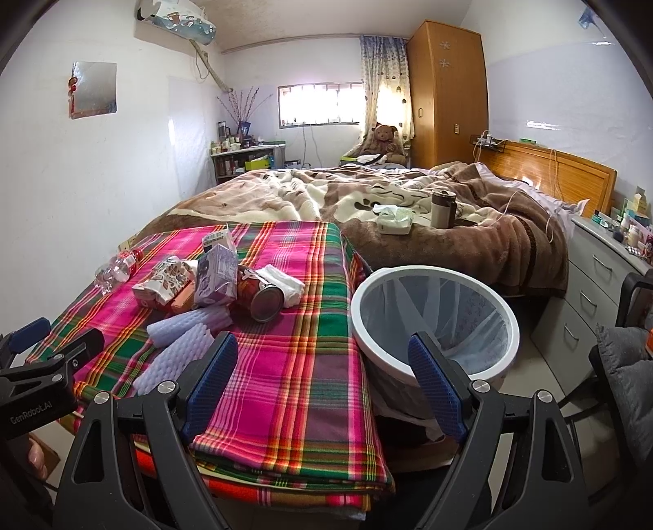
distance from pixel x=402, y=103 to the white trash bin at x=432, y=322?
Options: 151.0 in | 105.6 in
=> 105.6 in
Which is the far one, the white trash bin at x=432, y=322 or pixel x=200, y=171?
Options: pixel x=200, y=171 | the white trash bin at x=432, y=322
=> pixel x=200, y=171
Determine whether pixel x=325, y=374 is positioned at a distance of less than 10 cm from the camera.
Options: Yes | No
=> No
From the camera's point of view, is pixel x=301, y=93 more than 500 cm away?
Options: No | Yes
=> No
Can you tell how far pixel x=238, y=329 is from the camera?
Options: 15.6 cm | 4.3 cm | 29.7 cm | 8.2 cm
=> 29.7 cm
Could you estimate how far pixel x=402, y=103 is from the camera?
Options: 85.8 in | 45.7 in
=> 85.8 in
